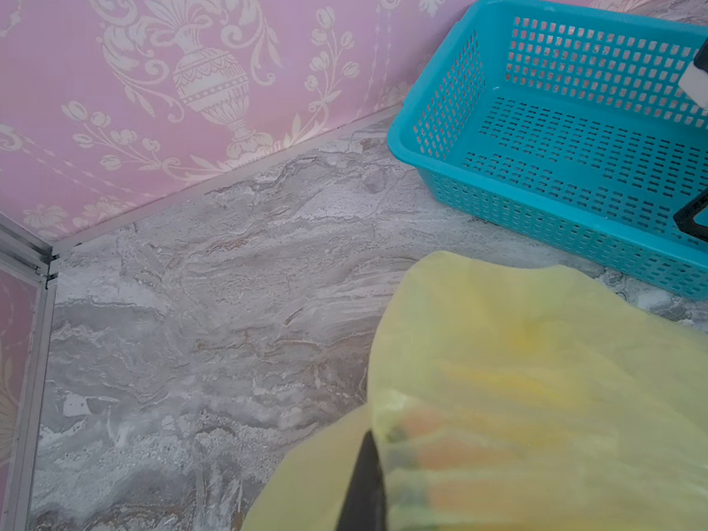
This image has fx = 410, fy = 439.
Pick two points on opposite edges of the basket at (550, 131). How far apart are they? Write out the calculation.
Actual size ≈ 25.3 cm
Edges: (592, 260), (683, 23)
Size in pixels = √((683 - 592)² + (260 - 23)²) = 254 px
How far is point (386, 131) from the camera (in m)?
0.552
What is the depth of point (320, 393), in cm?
38.5
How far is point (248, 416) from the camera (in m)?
0.385
